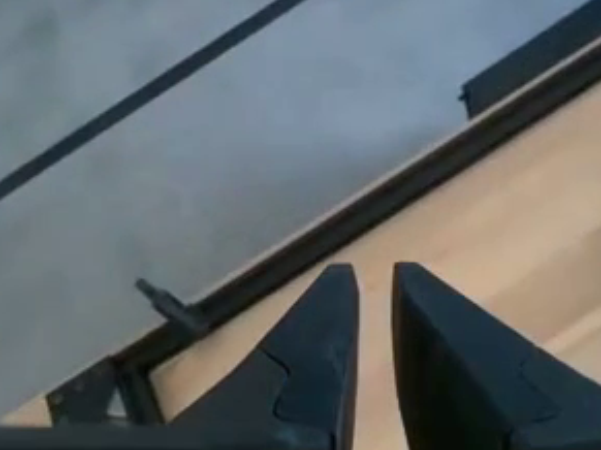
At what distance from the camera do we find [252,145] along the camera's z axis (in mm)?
1753

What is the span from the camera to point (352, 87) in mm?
1744

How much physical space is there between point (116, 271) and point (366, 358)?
51.31 inches

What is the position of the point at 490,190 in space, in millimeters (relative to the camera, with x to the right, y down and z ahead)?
(149, -27, 524)

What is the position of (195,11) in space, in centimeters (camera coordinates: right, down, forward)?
(-33.6, -68.3, 209.0)

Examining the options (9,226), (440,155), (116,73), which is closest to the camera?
(440,155)

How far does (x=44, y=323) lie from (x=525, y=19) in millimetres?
1441

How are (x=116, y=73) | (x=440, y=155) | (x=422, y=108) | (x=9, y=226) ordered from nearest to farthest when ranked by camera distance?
(x=440, y=155)
(x=422, y=108)
(x=9, y=226)
(x=116, y=73)

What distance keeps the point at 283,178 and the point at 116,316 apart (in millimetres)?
525

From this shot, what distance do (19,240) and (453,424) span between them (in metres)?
1.944

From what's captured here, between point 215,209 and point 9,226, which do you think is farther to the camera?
point 9,226

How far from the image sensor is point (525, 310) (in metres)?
0.475

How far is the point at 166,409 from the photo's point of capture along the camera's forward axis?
52.8 cm

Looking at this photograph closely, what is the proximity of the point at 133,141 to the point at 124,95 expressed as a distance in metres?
0.193

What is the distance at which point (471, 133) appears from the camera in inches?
21.13

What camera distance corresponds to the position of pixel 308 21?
1915mm

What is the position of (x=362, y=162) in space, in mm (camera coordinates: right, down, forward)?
(151, -155, 1622)

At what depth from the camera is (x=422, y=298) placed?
0.299 feet

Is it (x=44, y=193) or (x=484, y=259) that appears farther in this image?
(x=44, y=193)

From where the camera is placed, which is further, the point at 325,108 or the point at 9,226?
the point at 9,226

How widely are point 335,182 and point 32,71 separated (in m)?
1.218

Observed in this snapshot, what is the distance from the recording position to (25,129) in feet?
6.799

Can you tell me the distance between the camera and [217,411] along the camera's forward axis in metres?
0.062
